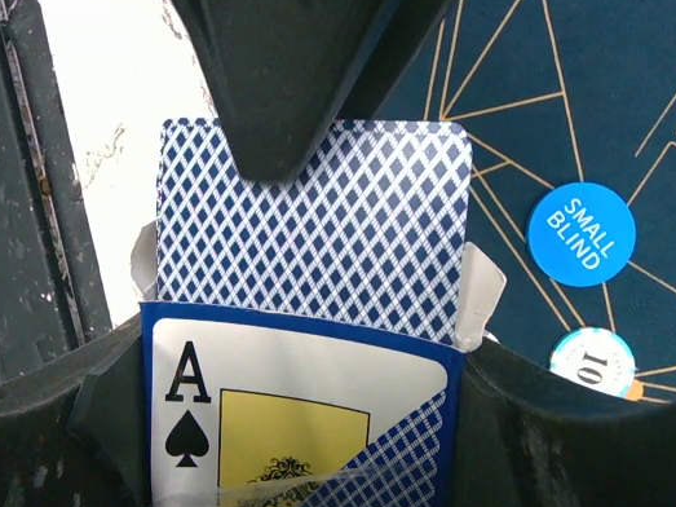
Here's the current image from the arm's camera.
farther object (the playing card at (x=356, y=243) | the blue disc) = blue disc
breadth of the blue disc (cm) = 5.1
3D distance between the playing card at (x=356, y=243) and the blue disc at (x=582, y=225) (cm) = 19.0
